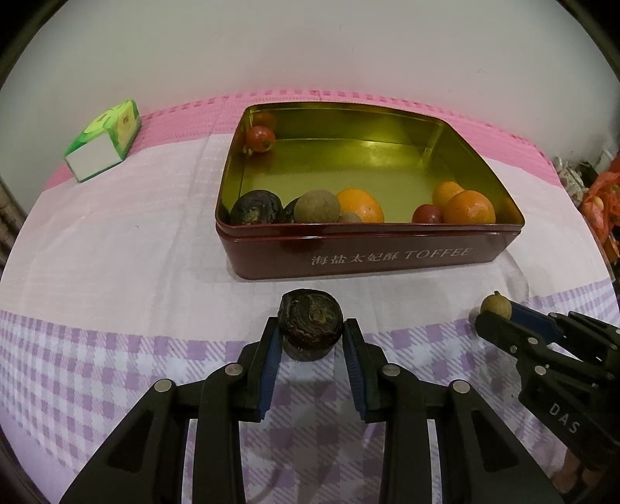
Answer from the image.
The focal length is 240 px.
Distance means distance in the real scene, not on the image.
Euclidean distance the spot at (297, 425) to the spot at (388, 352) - 6.9 cm
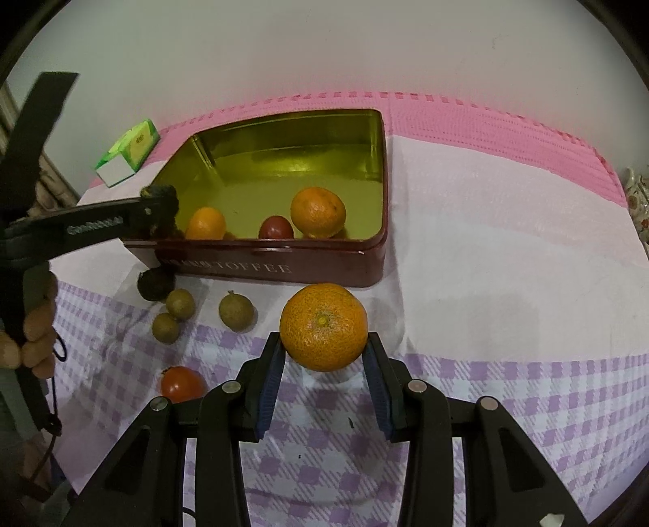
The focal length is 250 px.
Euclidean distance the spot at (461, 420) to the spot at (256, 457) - 12.8 cm
